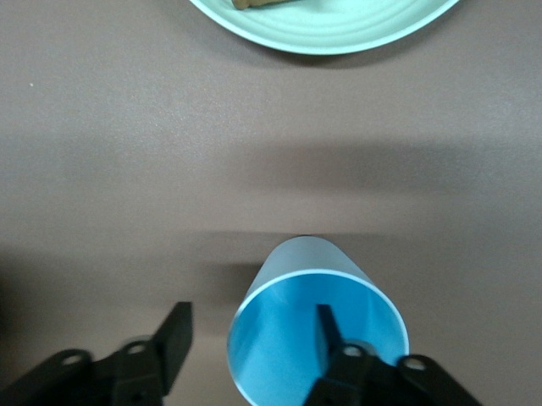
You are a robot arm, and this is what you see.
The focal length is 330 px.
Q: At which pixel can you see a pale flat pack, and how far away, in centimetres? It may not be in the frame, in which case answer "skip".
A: skip
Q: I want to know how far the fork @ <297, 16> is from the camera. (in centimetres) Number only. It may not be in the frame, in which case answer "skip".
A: skip
Q: Give a pixel on the cup, and its distance along the optical axis in centimetres. It may not be in the frame, in which case answer "skip".
A: <288, 356>, 18.1 cm
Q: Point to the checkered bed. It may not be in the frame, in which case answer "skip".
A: skip
Q: Is it the spot at pixel <287, 34> or the spot at pixel <85, 299> that's closer to the camera?
A: spot at pixel <287, 34>
